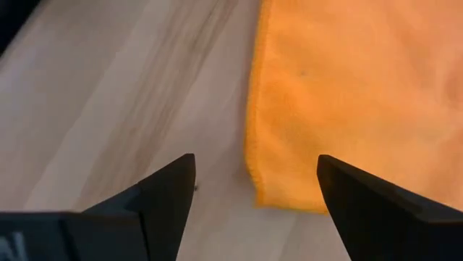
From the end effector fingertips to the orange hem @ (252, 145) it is 3.3 cm.
